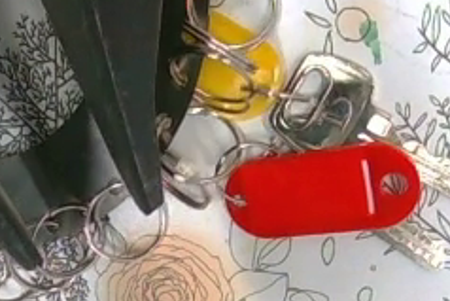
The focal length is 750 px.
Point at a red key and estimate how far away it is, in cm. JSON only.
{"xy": [348, 188], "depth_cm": 18.3}
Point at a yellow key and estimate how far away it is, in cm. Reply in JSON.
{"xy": [235, 97], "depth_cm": 19.3}
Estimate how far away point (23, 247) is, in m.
0.179
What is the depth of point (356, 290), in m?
0.195
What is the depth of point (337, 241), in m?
0.194
